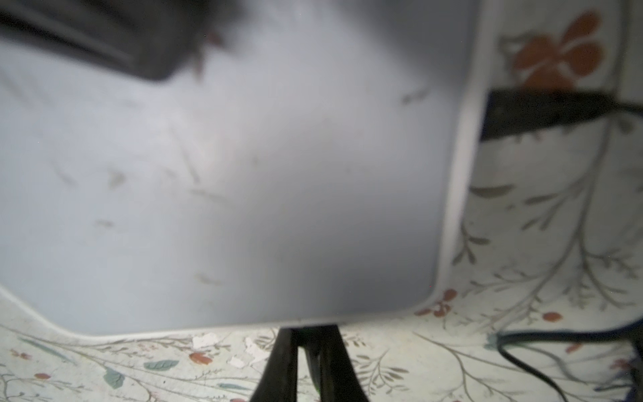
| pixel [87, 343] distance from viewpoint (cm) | 11.4 |
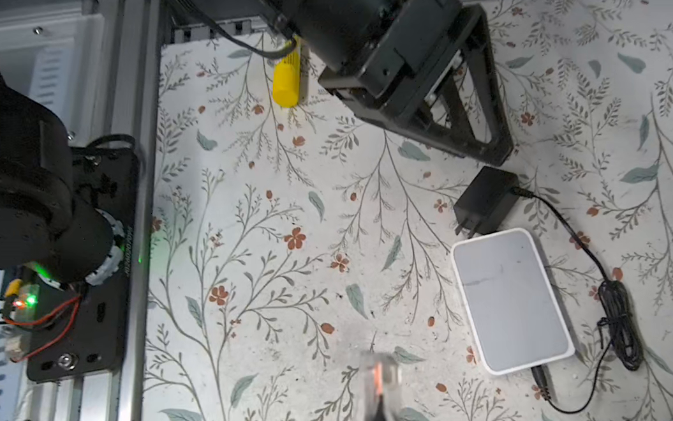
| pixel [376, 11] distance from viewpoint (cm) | 21.5 |
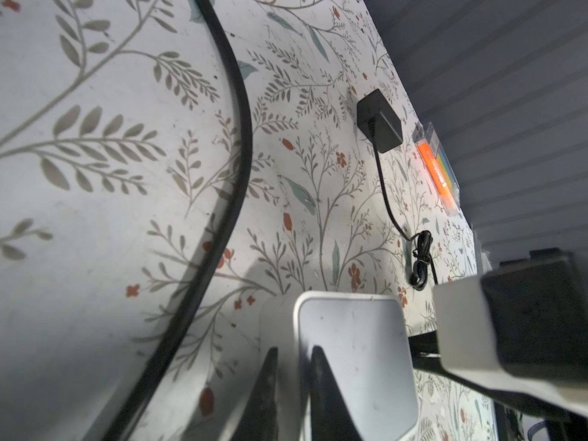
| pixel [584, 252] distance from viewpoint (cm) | 51.3 |
